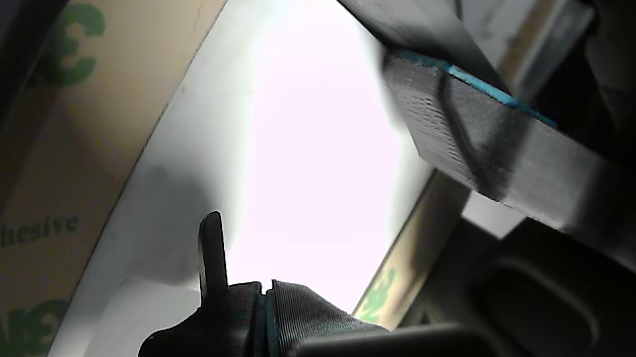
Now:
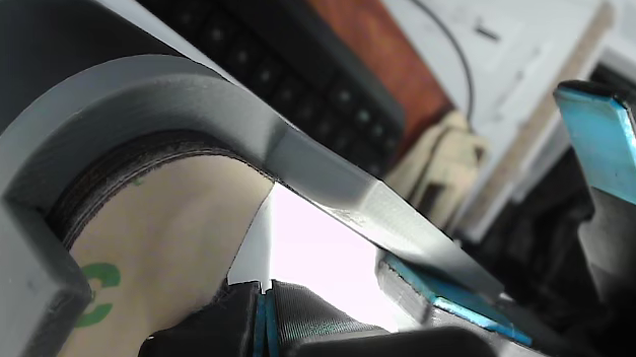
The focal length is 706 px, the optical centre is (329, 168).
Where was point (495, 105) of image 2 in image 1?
[483, 23]
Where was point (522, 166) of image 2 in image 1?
[516, 81]
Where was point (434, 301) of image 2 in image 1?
[448, 70]
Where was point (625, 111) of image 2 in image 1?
out of view
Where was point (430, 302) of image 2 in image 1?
[444, 71]
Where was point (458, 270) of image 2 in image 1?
[469, 58]
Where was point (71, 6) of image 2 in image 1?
out of view
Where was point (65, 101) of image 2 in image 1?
out of view
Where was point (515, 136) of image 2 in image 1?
[506, 52]
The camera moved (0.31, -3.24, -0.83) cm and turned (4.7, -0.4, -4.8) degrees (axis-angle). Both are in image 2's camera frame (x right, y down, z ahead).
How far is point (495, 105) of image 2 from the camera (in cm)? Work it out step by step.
Match in image 1: (483, 23)
Lens distortion: too large to triangulate
Estimated depth ≈ 162.2 cm
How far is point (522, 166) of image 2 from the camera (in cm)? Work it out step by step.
Match in image 1: (516, 81)
Lens distortion: too large to triangulate
Estimated depth ≈ 158.5 cm
